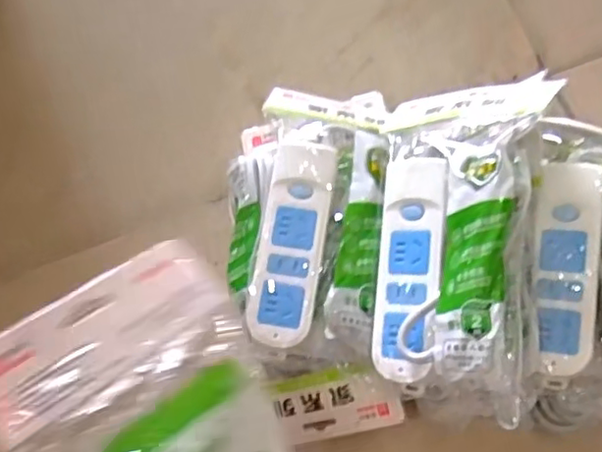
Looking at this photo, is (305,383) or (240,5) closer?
(305,383)

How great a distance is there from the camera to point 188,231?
0.626 meters

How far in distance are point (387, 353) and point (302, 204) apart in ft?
0.455

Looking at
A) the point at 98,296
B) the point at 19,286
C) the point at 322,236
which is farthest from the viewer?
the point at 19,286

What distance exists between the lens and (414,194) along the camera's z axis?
1.627ft

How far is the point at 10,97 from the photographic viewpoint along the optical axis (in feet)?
2.175

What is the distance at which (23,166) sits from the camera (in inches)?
25.48

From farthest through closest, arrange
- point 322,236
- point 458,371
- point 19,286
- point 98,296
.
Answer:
point 19,286 → point 322,236 → point 458,371 → point 98,296

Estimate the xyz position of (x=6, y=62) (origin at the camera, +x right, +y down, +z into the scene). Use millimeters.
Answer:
(-305, -169, 674)

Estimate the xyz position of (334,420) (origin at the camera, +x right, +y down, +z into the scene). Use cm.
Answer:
(2.8, 16.3, 54.0)

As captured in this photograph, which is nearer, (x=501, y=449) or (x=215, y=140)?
(x=501, y=449)

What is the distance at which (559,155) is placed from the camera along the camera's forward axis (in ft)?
1.793

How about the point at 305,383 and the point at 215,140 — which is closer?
the point at 305,383

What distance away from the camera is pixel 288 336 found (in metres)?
0.509

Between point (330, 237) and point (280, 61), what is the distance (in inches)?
8.75

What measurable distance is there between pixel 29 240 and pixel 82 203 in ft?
0.197

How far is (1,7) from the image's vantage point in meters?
0.686

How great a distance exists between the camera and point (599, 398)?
0.529m

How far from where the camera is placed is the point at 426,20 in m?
0.663

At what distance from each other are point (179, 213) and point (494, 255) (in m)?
0.323

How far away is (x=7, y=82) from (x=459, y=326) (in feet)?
1.702

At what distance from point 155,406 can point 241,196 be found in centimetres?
26.5

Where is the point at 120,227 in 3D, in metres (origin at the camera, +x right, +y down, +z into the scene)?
(-0.178, 0.001, 0.640)
